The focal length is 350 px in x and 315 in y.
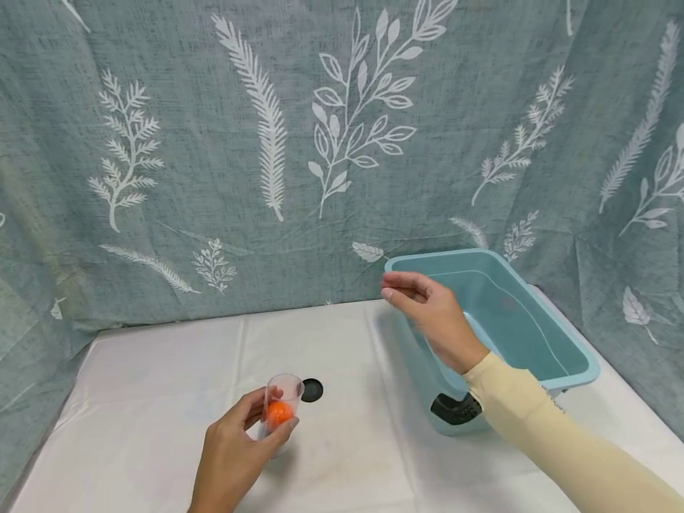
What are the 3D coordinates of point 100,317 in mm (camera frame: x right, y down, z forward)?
(-469, 131, 691)

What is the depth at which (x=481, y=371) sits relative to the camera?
1.250 ft

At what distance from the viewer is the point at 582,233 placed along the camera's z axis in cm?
70.8

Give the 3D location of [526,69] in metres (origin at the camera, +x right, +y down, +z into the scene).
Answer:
(0.276, -0.312, 0.523)

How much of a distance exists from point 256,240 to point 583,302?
0.66 meters

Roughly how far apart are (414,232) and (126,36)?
1.781 ft

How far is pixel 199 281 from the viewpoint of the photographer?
677 millimetres

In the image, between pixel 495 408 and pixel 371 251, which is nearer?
pixel 495 408

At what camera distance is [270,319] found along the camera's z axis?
77.0 cm

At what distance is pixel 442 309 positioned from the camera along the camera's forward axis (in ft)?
1.33

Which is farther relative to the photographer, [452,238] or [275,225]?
[452,238]

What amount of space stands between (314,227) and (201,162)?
8.61 inches

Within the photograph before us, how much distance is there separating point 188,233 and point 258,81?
0.969ft

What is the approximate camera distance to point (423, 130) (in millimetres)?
562

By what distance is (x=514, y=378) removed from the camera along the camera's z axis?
369 mm

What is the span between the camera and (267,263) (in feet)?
2.21

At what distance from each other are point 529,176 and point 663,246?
0.24 metres

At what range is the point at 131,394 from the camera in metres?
0.62

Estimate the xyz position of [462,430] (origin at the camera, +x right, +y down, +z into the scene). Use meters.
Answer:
(0.189, 0.304, 0.552)

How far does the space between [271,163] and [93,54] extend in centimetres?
25.1

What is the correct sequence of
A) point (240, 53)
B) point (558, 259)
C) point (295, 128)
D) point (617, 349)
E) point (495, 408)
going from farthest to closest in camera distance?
point (558, 259) > point (617, 349) > point (295, 128) > point (240, 53) > point (495, 408)

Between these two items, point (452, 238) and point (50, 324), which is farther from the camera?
point (452, 238)

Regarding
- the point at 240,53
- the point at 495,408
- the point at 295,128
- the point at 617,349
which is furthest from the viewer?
the point at 617,349
